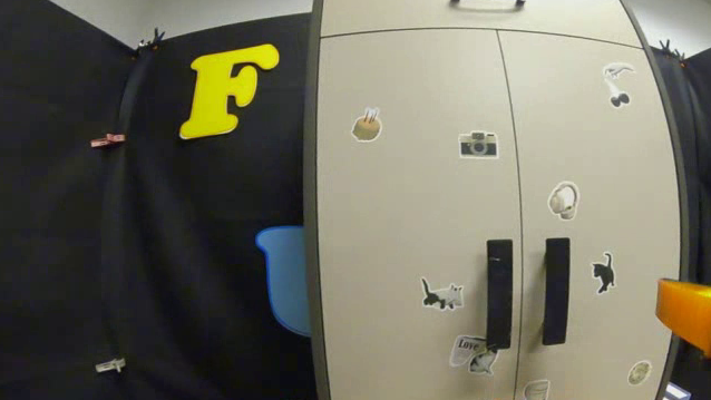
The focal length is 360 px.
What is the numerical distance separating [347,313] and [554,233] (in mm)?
290

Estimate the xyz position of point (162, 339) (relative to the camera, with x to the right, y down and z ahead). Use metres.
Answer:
(-0.573, 0.433, 0.851)

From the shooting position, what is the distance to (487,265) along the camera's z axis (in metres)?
0.409

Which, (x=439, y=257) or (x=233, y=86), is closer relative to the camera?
(x=439, y=257)

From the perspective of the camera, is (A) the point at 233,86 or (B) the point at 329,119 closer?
(B) the point at 329,119

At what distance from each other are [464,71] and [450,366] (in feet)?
1.471

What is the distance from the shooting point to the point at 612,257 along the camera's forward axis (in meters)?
0.374

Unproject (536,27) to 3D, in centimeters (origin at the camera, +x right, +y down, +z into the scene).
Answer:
(26.4, -31.2, 43.7)

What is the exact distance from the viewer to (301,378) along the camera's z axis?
2.728ft

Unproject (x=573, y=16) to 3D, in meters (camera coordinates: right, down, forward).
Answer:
(0.338, -0.358, 0.429)

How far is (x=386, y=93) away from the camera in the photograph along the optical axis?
0.458 metres

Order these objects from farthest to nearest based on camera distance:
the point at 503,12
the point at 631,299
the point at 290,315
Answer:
the point at 290,315
the point at 503,12
the point at 631,299

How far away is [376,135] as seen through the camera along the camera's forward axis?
0.452m

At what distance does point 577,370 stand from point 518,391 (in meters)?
0.091

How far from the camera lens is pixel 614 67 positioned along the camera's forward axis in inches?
15.95

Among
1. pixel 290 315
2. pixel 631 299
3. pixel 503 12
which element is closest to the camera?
pixel 631 299

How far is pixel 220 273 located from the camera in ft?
2.873

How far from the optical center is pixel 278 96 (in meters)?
0.920

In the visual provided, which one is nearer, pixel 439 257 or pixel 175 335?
pixel 439 257

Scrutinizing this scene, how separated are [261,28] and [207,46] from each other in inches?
7.03

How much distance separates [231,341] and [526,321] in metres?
0.774

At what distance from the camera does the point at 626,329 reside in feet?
1.166

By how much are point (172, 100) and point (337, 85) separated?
72.2 cm
